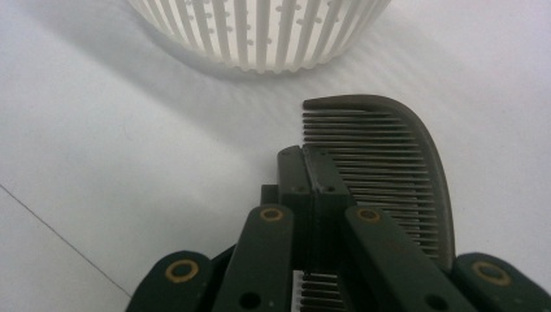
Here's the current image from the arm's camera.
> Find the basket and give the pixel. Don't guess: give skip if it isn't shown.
(260, 33)
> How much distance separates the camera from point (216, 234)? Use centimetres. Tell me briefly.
I'd estimate 10.7 centimetres.
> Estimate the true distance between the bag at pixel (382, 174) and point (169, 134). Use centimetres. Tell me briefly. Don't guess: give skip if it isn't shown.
skip
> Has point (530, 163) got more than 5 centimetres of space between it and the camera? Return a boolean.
True
